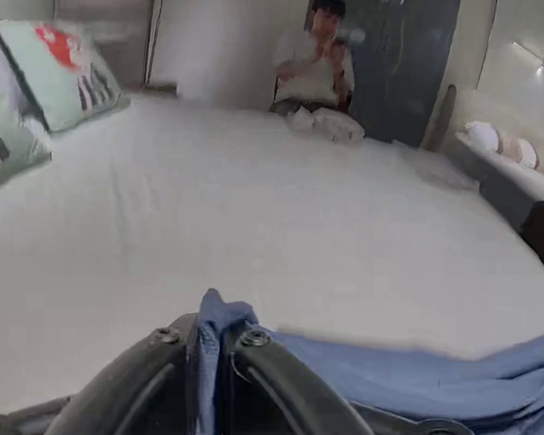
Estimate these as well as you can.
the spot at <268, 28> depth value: 91.2in.
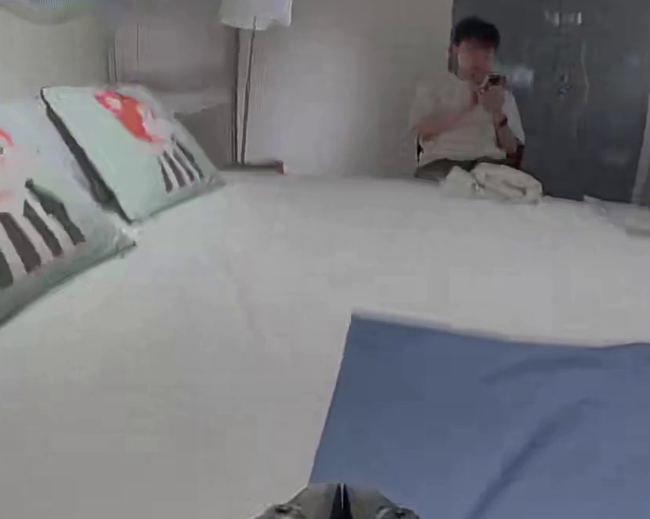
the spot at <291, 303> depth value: 22.7in.
